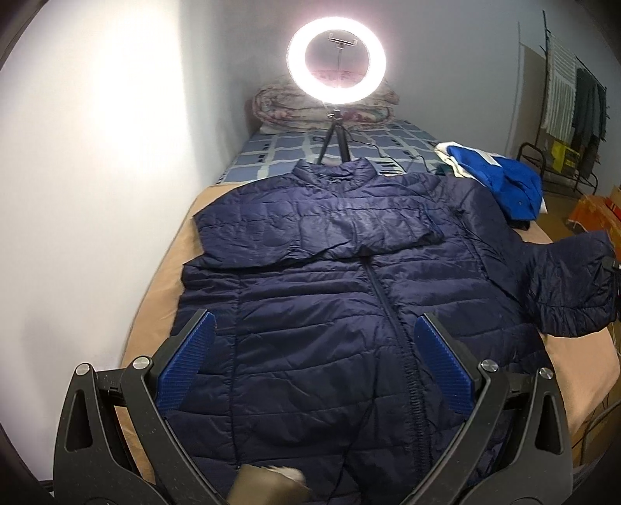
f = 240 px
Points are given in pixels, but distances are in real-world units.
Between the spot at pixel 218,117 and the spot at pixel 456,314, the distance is 85.8 cm.
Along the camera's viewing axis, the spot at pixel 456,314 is 26.5 cm out.
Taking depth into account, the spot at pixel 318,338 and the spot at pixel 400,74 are 164.5 cm apart.
